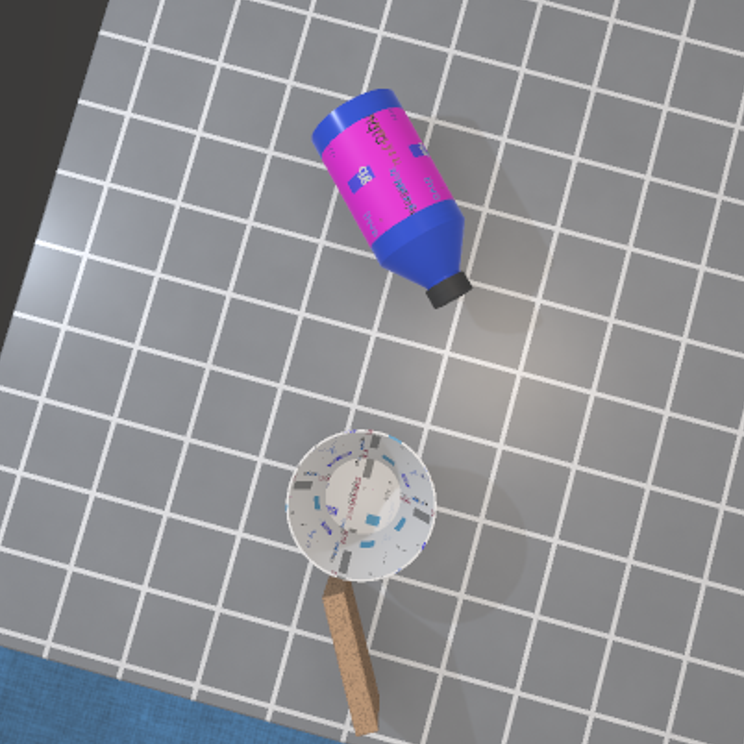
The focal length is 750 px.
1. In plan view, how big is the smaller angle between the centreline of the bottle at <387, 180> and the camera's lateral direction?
About 61°.
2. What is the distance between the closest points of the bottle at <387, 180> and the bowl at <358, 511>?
About 9.2 cm.
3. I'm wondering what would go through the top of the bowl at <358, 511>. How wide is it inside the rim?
About 9.4 cm.
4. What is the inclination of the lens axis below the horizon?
About 87°.
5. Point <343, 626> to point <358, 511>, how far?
About 8.7 cm.
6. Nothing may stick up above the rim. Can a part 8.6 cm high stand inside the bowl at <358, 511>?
No.
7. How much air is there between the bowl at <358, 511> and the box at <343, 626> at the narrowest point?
About 0.6 cm.
